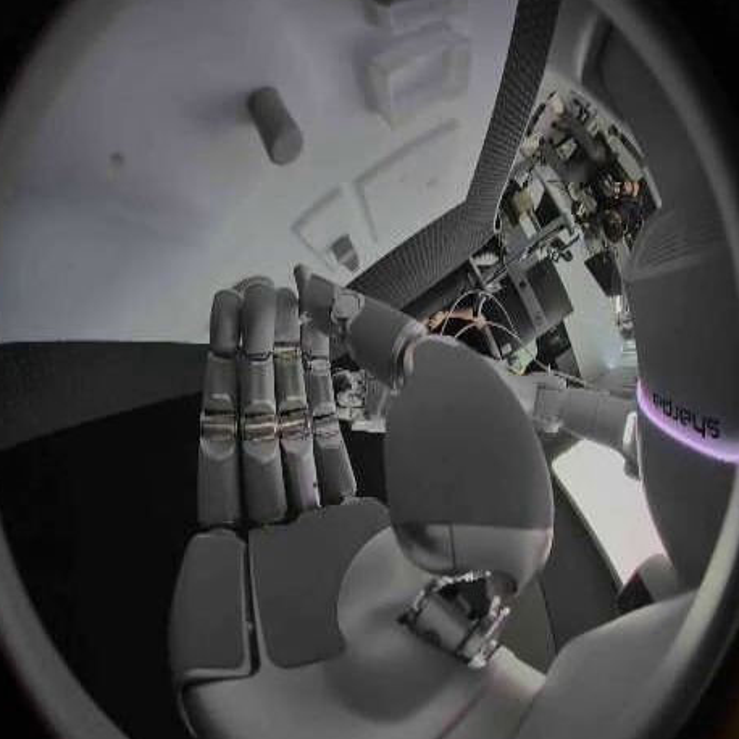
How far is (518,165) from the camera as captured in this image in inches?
34.48

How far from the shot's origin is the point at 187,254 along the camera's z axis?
0.381 ft

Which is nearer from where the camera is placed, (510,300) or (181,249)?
(181,249)

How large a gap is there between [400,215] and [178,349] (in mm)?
299

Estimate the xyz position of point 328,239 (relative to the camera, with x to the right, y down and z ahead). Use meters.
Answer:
(-0.043, -0.112, 0.215)

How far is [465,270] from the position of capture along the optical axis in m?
1.254

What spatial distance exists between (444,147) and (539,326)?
1215mm

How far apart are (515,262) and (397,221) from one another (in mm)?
1131

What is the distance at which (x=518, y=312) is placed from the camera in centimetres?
107.6

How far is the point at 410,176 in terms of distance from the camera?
7.48 inches

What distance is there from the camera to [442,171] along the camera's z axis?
0.207 meters

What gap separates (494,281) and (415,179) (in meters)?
1.204

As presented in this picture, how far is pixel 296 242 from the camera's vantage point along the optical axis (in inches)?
7.49

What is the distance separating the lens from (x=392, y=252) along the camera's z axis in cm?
34.0

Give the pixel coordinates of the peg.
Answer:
[273, 125]

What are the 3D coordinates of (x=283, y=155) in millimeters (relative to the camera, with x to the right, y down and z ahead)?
(-35, -71, 69)

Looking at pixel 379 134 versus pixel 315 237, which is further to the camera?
pixel 315 237

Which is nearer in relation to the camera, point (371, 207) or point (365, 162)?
point (365, 162)
